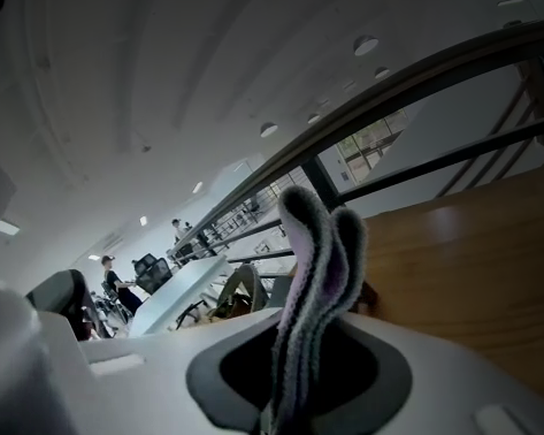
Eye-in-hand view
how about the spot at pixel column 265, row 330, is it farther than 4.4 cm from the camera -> Yes
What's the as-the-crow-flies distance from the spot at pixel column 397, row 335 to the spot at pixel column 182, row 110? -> 555 cm
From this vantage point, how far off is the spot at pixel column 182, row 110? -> 411 cm
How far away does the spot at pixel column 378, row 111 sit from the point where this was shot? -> 36 cm
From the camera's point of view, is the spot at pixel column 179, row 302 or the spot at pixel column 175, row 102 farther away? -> The spot at pixel column 175, row 102
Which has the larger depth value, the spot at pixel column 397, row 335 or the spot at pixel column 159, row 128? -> The spot at pixel column 159, row 128
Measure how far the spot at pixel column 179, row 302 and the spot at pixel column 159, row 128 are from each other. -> 502 cm
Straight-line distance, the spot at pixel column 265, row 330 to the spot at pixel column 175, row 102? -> 525 cm
